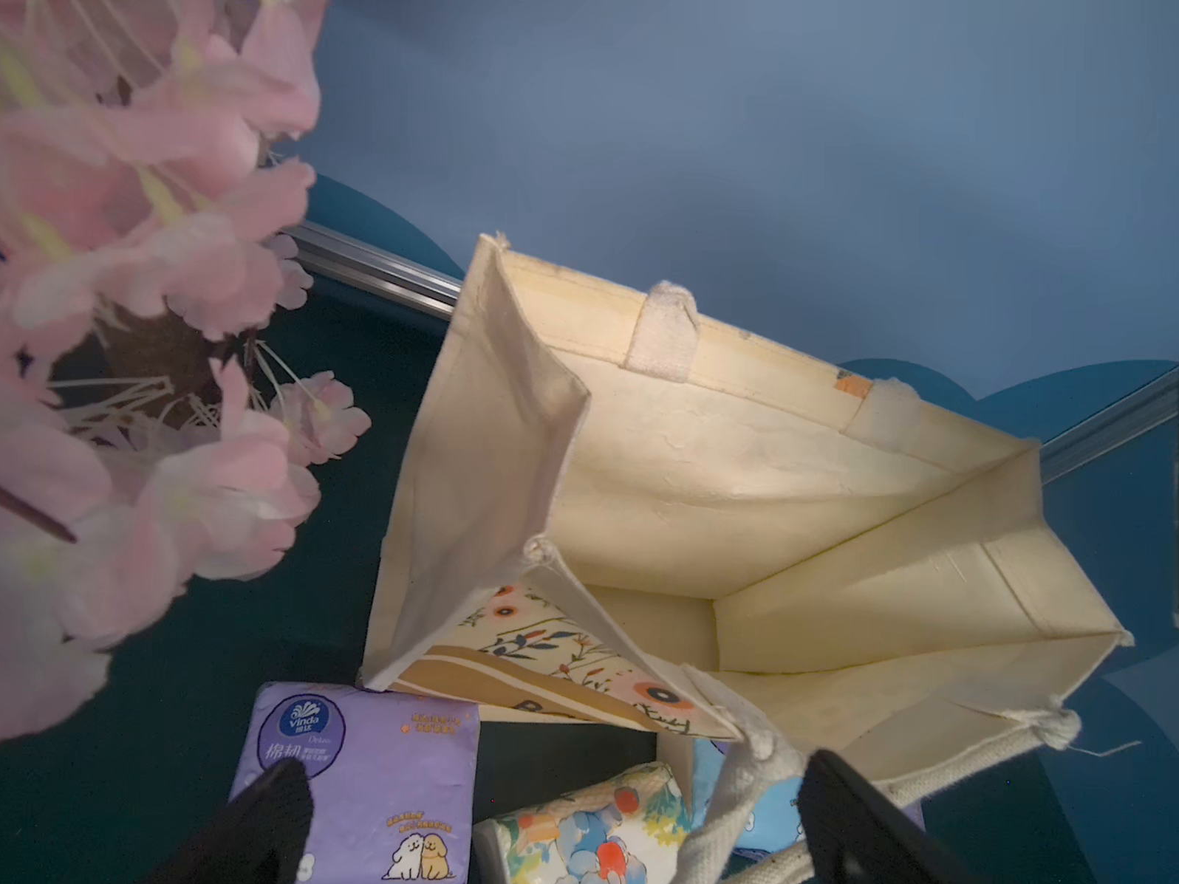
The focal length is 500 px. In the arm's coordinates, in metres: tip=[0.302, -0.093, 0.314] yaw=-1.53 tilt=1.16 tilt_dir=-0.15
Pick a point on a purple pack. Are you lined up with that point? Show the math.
Purple pack: pixel (363, 767)
Spot straight below the gripper: (388, 817)
Gap right in the picture ≈ -0.018 m
Gap up in the picture ≈ 0.022 m
Picture right, in the arm's axes = (cos(yaw), sin(yaw)) = (cos(-1.53), sin(-1.53)) = (0.041, -0.999)
Picture up, in the arm's axes = (-sin(yaw), cos(yaw)) = (0.999, 0.041)
Move = gap right × picture right + gap up × picture up = -0.018 × (0.041, -0.999) + 0.022 × (0.999, 0.041) = (0.021, 0.019) m
New position = tip + move = (0.302, -0.093) + (0.021, 0.019) = (0.323, -0.074) m
Length of the move = √(0.021² + 0.019²) = 0.028 m
Lined up (within 0.02 m)? 0.028 ≥ 0.02, so no
